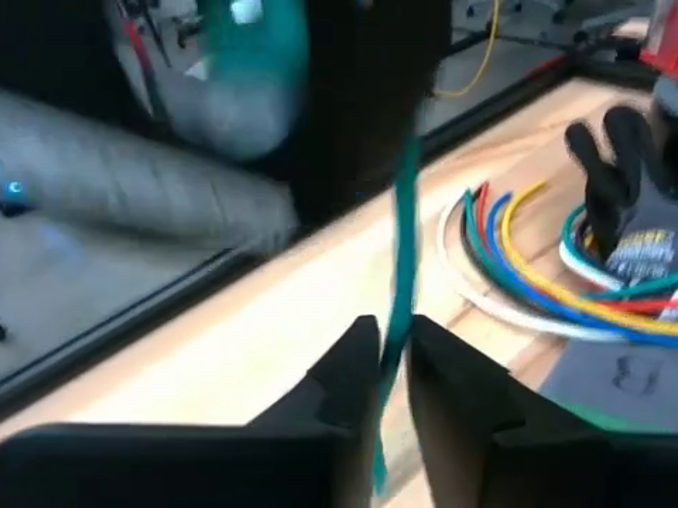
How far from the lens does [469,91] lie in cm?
245.1

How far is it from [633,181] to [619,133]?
41 mm

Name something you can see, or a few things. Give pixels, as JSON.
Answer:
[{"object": "teal cord", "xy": [406, 243]}]

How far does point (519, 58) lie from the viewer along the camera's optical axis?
266.1 cm

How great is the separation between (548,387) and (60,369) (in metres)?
0.306

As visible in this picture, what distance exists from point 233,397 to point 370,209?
0.623 feet

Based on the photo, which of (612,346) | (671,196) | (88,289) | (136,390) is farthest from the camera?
(88,289)

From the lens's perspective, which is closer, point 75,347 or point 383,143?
point 383,143

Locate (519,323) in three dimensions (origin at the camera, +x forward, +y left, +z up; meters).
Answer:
(0.274, -0.108, -0.042)

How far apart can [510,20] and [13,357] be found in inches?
134.65

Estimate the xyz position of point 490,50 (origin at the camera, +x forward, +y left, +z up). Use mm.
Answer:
(2835, -939, 1263)

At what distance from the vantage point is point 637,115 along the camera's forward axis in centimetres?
29.5

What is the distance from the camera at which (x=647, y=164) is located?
0.275m

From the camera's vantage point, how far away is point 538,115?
0.454 metres

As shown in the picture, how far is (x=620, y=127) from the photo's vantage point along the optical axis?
0.971 feet

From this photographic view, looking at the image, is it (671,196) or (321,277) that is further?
(321,277)

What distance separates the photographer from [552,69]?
0.494 meters

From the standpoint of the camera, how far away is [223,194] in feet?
0.224
